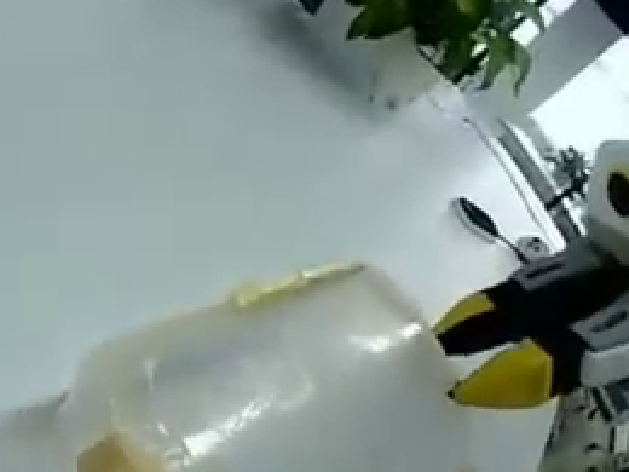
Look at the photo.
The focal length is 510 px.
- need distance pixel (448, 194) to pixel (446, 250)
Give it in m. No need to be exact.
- ~0.18 m.
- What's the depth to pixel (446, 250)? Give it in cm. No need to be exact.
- ~58 cm.
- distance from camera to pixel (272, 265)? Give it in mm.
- ~320 mm.
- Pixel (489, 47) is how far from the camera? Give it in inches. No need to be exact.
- ~25 in.
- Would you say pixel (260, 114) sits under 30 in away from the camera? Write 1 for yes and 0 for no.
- 1
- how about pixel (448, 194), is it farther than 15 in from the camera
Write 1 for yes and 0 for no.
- 1
